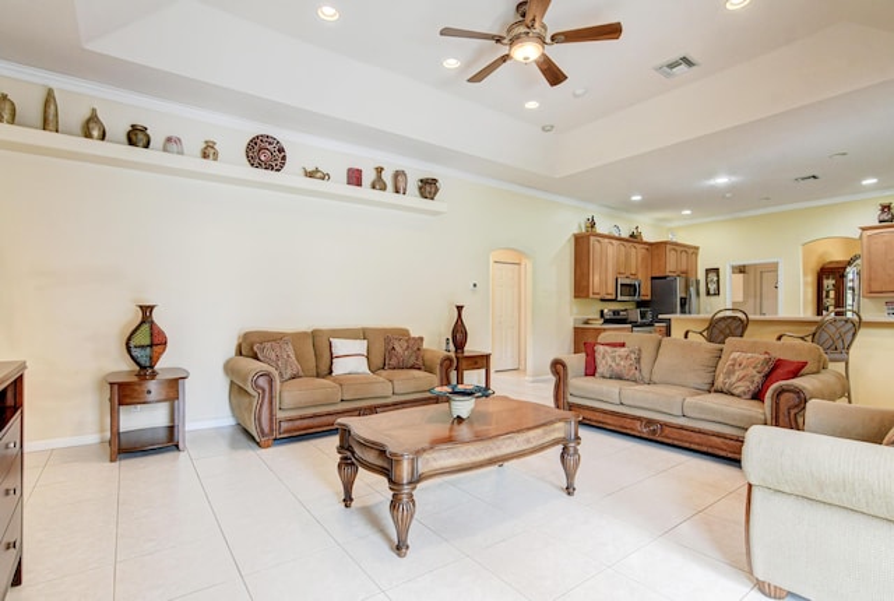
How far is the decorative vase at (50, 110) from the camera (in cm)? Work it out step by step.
Endpoints: (50, 87), (50, 132)
Real size ≈ 35.4 cm
Size in the image = 132 - 87 = 45 px
Focal length ≈ 450 px
Depth = focal length × real size / size in the image = 450 × 35.4 / 45 = 354.0 cm
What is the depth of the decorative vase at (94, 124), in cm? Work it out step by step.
Endpoints: (94, 107), (94, 140)
Real size ≈ 27.0 cm
Size in the image = 140 - 107 = 33 px
Depth = focal length × real size / size in the image = 450 × 27.0 / 33 = 368.2 cm
